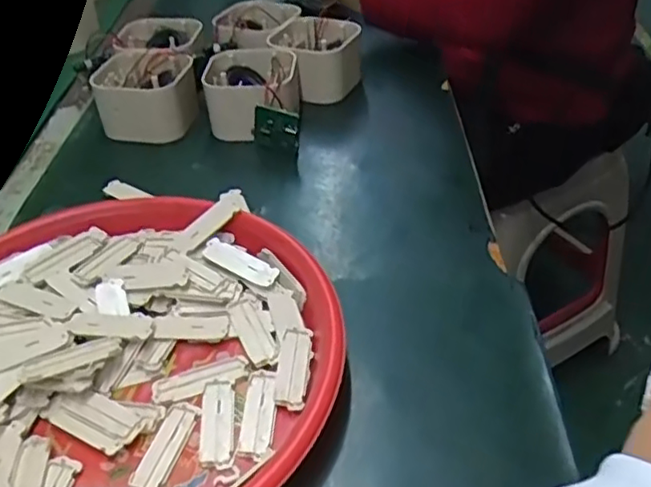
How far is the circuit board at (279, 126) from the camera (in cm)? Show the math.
Endpoints: (253, 130), (299, 130)
True size ≈ 4.4 cm
Size in pixels = 299 − 253 = 46 px
Focal length ≈ 640 px
Distance = focal length × true size ÷ size in pixels = 640 × 4.4 ÷ 46 = 61.2 cm
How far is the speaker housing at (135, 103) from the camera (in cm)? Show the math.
Endpoints: (92, 95), (197, 95)
True size ≈ 10.8 cm
Size in pixels = 197 − 92 = 105 px
Distance = focal length × true size ÷ size in pixels = 640 × 10.8 ÷ 105 = 65.8 cm
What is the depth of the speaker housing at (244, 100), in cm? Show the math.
Endpoints: (203, 95), (300, 95)
True size ≈ 9.7 cm
Size in pixels = 300 − 203 = 97 px
Distance = focal length × true size ÷ size in pixels = 640 × 9.7 ÷ 97 = 64.0 cm
